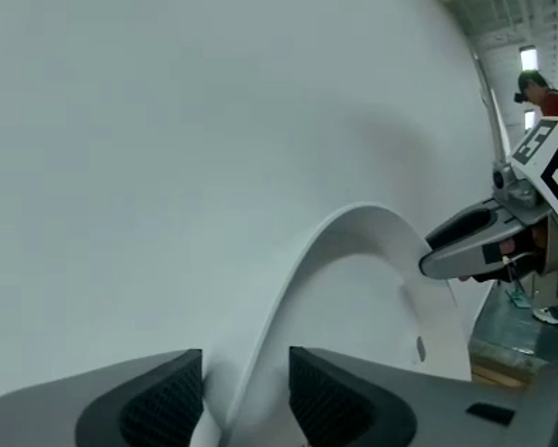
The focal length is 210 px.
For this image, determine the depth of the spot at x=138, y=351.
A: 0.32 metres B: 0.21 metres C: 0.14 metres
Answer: C
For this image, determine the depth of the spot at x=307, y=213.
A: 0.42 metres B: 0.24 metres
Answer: B
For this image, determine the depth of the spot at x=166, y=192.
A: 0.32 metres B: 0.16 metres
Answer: B
